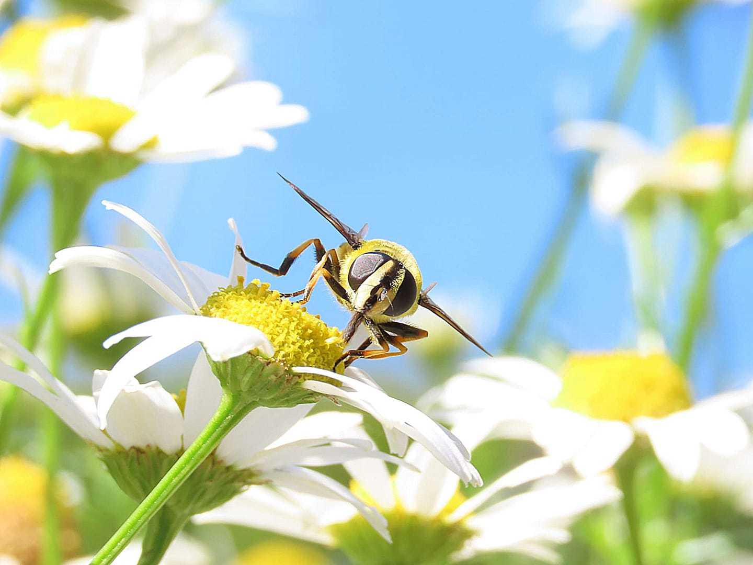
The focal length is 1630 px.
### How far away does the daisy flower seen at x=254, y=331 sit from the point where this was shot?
Approximately 7.8 cm.

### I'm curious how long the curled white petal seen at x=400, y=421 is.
Approximately 1.1 cm.

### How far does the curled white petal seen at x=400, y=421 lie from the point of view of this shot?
Approximately 7.8 cm.

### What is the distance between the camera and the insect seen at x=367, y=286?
Approximately 9.8 cm.

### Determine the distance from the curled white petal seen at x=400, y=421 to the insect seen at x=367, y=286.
Approximately 2.0 cm.

